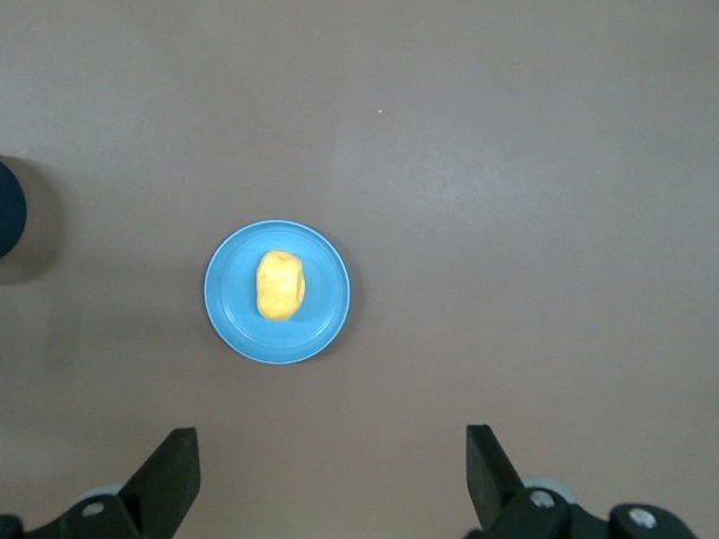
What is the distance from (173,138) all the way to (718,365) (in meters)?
0.839

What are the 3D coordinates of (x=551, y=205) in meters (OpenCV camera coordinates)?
(0.266, -0.089, 0.628)

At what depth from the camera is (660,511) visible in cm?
9.5

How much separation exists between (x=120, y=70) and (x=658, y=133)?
73.7 cm

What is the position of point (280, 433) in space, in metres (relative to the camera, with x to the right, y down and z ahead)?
(-0.115, 0.240, 0.666)

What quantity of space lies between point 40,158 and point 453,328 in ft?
2.037

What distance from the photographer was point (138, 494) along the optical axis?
4.48 inches

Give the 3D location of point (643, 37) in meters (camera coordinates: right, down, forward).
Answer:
(0.381, -0.312, 0.602)

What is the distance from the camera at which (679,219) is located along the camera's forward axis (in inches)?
24.74

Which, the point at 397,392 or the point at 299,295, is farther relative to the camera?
the point at 397,392

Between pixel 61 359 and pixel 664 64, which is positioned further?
pixel 61 359

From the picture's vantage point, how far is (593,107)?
0.613 metres

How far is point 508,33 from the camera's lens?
0.603 metres

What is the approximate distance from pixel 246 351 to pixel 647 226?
0.588m

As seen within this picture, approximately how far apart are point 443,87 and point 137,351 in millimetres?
566

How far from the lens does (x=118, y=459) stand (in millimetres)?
671

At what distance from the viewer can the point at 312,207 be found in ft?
2.066

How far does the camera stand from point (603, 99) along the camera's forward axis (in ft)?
2.006

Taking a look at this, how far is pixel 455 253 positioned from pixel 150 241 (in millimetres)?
428

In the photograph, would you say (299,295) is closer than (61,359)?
Yes

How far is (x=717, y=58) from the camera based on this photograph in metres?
0.604
